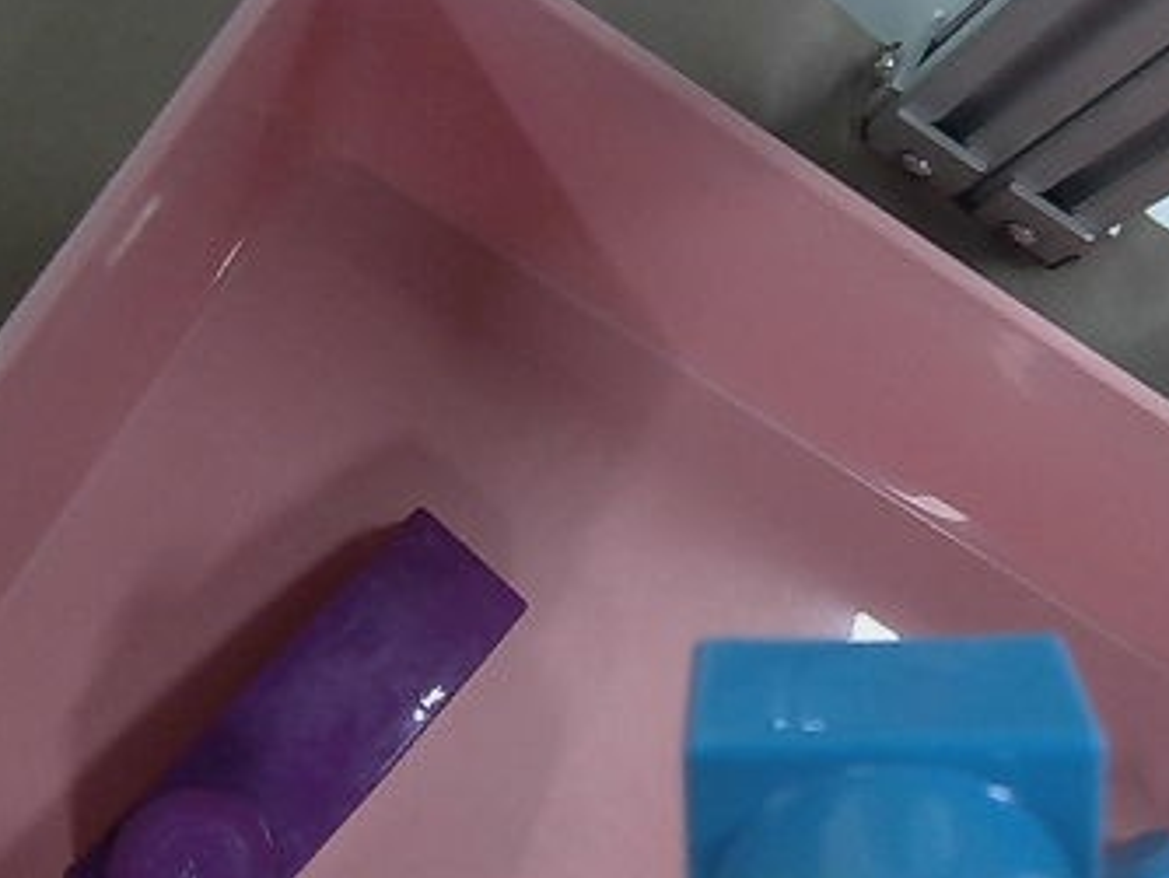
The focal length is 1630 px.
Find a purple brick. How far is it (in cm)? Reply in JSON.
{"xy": [197, 858], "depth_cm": 27.8}
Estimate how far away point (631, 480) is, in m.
0.379
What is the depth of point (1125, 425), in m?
0.320
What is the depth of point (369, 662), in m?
0.317
